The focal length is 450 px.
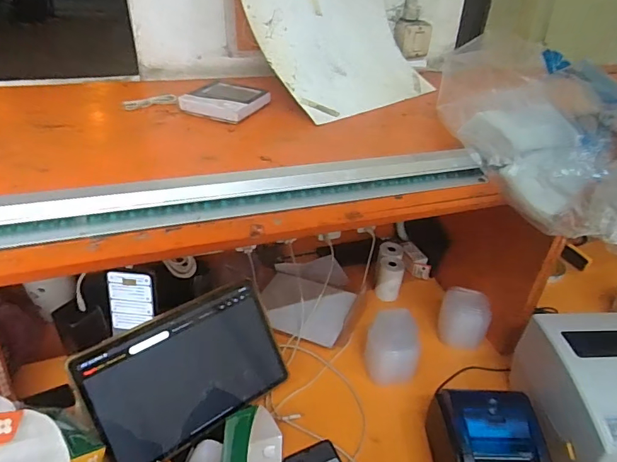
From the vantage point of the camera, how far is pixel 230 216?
42.3 cm

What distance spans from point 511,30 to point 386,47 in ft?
5.559

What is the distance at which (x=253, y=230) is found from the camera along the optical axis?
43.2cm

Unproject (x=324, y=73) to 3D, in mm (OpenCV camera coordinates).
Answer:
(25, -246, 707)

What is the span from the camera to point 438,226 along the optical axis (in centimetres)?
95.7

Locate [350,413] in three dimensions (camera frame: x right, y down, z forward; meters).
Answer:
(0.066, 0.286, 0.705)

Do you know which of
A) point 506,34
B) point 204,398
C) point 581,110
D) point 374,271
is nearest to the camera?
point 581,110

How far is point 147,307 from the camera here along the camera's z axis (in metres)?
0.734

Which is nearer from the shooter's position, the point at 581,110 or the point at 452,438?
the point at 581,110

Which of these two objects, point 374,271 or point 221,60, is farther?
point 374,271

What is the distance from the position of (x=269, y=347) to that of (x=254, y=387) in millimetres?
62

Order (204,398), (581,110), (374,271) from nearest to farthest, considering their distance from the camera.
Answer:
(581,110)
(204,398)
(374,271)

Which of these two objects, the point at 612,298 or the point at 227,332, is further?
the point at 612,298

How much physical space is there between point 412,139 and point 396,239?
0.472 meters

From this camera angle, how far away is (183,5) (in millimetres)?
726

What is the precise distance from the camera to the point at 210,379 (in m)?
0.655

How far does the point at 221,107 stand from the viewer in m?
0.609

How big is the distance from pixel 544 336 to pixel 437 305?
0.255 metres

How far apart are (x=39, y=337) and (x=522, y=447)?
76.5 cm

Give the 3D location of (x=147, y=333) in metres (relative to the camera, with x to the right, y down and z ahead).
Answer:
(-0.207, 0.132, 0.590)

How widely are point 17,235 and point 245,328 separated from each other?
34.1 centimetres

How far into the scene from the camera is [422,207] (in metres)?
0.486

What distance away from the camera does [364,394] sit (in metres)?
0.722
